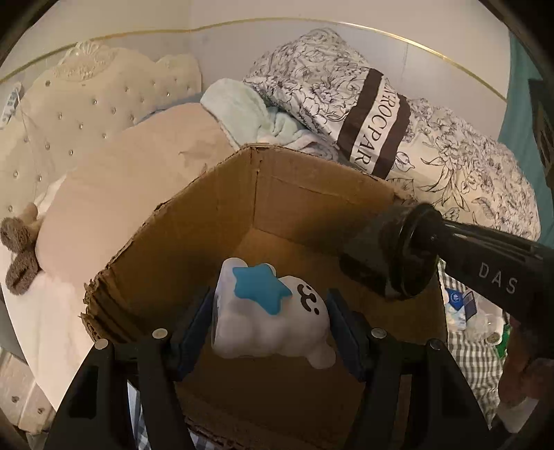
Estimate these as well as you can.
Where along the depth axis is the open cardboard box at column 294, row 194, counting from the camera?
Approximately 11.1 in
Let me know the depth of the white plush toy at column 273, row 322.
Approximately 3.1 in
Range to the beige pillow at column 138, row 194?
Approximately 10.7 in
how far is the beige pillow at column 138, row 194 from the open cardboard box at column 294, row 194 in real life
Approximately 9.1 in
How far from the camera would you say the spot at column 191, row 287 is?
Approximately 8.7 in
